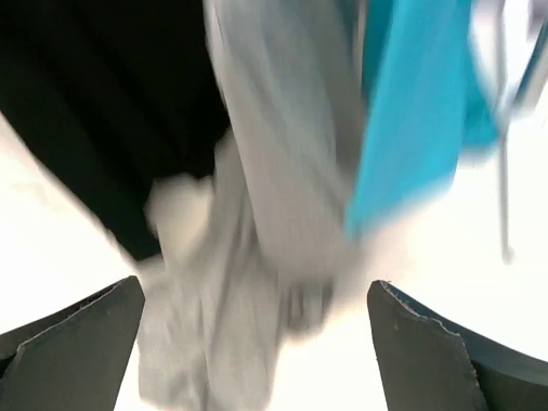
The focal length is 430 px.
In which lateral direction, left or right, does the teal garment near (429, 111) sit relative to the gripper?
Pretty sure it's right.
Camera-to-teal garment near (429, 111) range?
Estimated at 0.223 m.
